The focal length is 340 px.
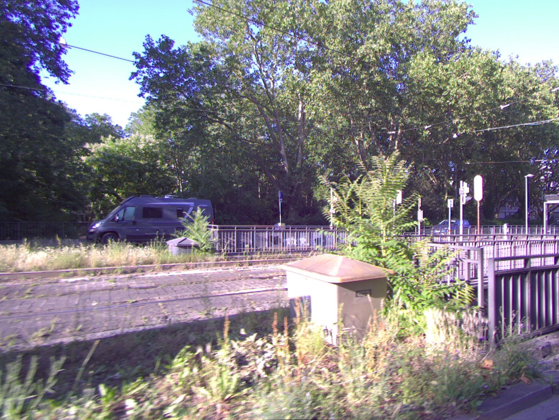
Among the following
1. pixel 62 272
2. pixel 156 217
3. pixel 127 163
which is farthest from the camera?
pixel 127 163

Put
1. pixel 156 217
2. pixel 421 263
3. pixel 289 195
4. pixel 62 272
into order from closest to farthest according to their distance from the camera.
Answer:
pixel 421 263 → pixel 62 272 → pixel 156 217 → pixel 289 195

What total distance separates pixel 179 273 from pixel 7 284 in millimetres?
3798

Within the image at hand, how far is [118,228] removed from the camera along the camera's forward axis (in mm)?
17164

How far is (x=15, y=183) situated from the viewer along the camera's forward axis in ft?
81.9

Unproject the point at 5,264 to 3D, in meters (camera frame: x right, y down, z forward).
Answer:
(-6.77, 1.31, 9.05)

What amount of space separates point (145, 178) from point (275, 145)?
1132 inches

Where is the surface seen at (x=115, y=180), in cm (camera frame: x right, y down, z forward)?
(-2202, -387, 4817)

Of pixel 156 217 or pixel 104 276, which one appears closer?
pixel 104 276

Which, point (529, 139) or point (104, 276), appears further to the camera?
point (529, 139)

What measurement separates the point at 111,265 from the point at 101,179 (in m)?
45.6

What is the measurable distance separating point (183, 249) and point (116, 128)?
71.6 metres

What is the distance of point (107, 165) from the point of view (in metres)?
47.8

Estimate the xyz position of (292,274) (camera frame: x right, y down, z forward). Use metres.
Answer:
(0.38, 1.67, 9.30)

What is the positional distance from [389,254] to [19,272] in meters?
8.92

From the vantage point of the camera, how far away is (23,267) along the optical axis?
9.11 metres

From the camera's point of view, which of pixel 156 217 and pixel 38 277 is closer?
pixel 38 277

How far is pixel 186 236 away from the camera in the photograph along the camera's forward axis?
11.7 meters

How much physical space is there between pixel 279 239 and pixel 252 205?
1573cm

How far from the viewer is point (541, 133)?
32732 millimetres

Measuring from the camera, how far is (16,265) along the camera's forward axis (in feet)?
29.8

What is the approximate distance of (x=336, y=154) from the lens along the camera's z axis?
39882 mm

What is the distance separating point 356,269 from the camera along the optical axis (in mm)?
3934
